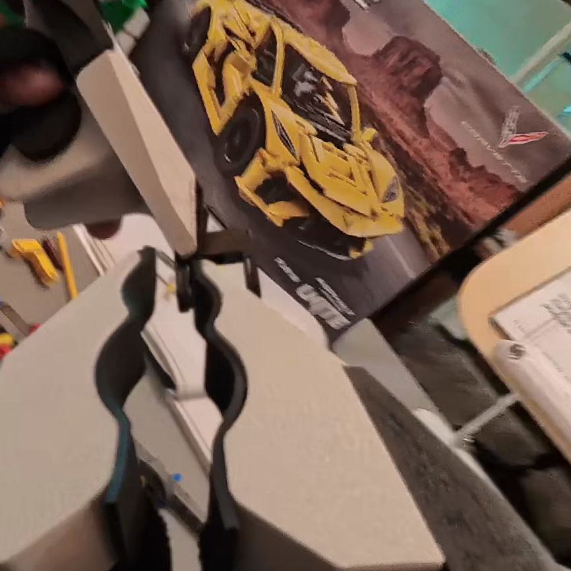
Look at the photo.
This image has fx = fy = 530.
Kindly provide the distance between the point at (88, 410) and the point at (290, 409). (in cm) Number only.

3.3

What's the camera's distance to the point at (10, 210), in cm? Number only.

32.7

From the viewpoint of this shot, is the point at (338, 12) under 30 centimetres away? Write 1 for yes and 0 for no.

0

